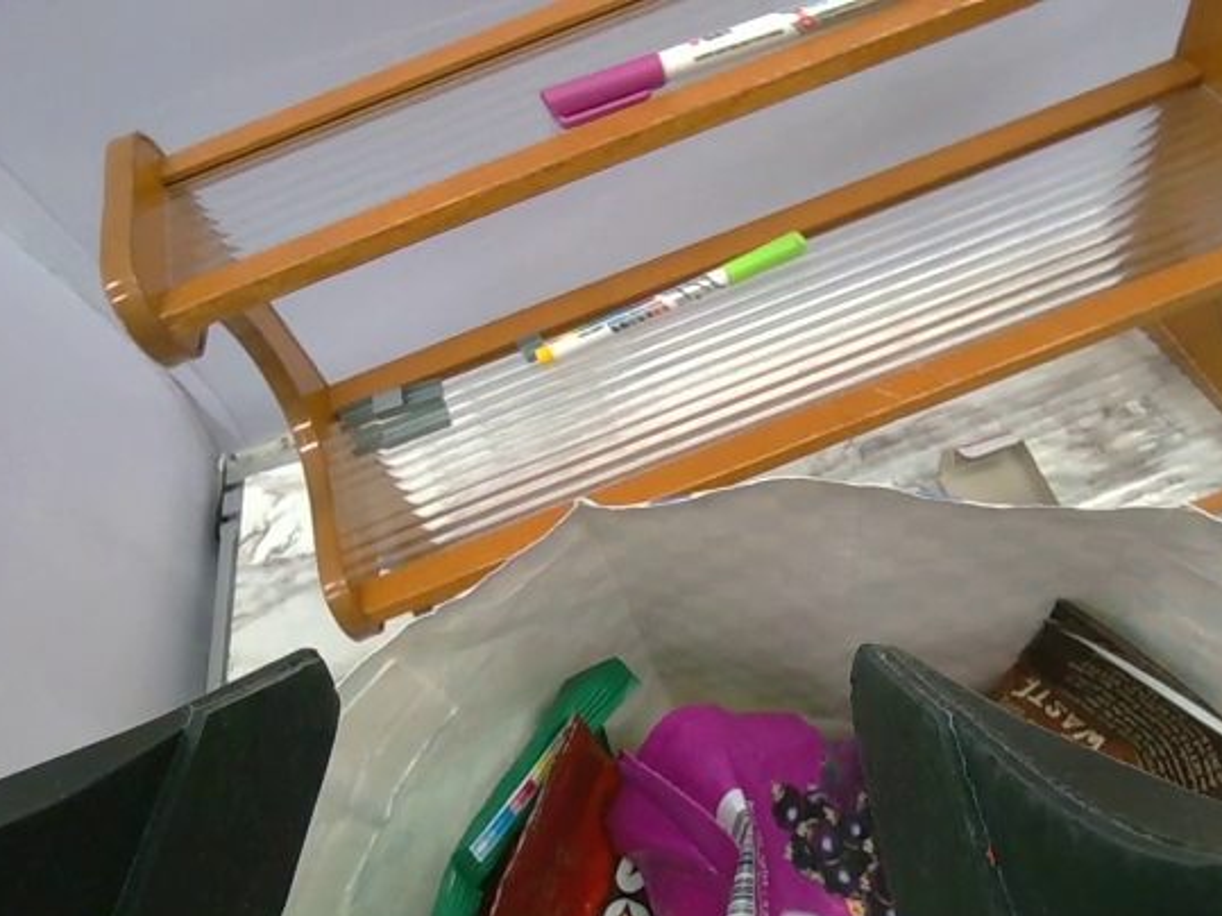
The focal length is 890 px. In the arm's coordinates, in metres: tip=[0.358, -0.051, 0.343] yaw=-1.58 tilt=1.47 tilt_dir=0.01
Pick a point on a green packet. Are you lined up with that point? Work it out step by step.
Green packet: at (592, 692)
Spot straight below the gripper: (706, 885)
Offset right in the picture: about -0.034 m
Offset up in the picture: about 0.062 m
Picture right, in the arm's axes = (cos(yaw), sin(yaw)) = (cos(-1.58), sin(-1.58)) = (-0.009, -1.000)
Picture up, in the arm's axes = (-sin(yaw), cos(yaw)) = (1.000, -0.009)
Move = offset right * picture right + offset up * picture up = -0.034 * (-0.009, -1.000) + 0.062 * (1.000, -0.009) = (0.062, 0.033) m
Target = tip + move = (0.358, -0.051) + (0.062, 0.033) = (0.420, -0.018) m
Length of the move = sqrt(0.062^2 + 0.033^2) = 0.070 m
Lined up (within 0.02 m)? 0.070 >= 0.02, so no
